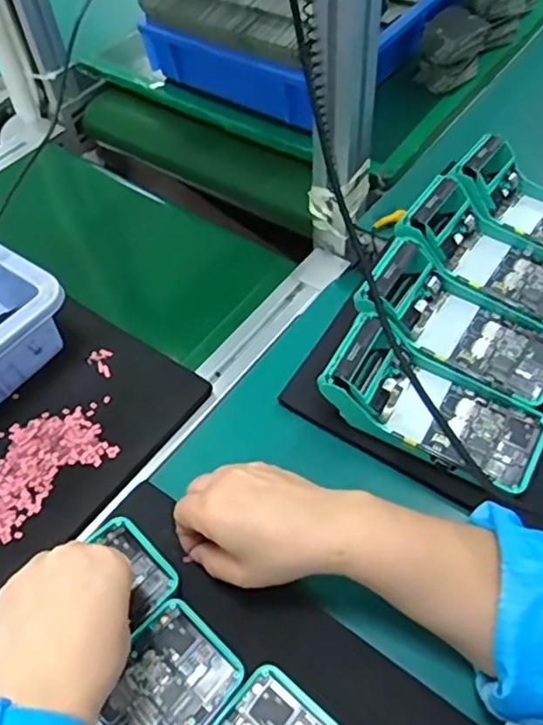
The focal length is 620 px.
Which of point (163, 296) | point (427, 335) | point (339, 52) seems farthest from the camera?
point (163, 296)

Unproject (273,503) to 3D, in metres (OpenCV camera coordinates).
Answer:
(0.001, 0.089, 0.397)

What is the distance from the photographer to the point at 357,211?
2.026 ft

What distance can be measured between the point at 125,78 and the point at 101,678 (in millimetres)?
741

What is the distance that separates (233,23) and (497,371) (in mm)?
464

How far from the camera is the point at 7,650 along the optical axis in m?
0.310

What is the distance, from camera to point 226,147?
0.764 metres

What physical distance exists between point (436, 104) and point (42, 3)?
1.526ft

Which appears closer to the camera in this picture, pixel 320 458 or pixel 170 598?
pixel 170 598

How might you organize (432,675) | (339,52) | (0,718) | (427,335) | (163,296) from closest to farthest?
(0,718) → (432,675) → (339,52) → (427,335) → (163,296)

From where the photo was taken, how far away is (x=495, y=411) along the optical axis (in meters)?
0.489

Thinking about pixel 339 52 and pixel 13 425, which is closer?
pixel 339 52

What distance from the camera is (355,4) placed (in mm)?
449

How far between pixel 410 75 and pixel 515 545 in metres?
0.556

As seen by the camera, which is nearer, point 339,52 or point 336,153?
point 339,52

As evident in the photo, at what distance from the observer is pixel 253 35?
0.659 m

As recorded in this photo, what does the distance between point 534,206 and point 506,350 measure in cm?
17.6

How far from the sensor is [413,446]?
47.9 cm

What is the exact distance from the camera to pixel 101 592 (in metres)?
0.341

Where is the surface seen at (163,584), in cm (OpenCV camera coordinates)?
(-7.4, 15.3, 43.2)

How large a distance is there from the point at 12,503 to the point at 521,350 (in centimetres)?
42.6

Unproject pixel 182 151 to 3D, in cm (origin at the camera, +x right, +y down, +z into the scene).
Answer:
(-11.4, -27.1, 78.7)

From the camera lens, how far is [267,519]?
391 millimetres
